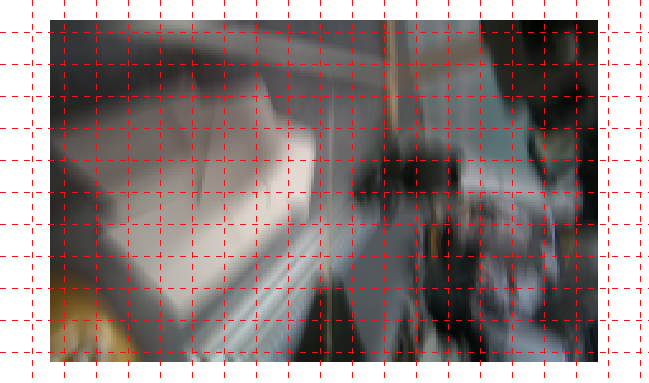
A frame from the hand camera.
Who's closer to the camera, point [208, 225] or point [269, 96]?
Point [208, 225]
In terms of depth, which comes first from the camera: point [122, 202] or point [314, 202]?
Point [122, 202]
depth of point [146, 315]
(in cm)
16.5 centimeters
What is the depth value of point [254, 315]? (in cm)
24.2 centimeters
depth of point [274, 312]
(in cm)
26.4 centimeters
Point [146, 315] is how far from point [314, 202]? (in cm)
20.8 centimeters
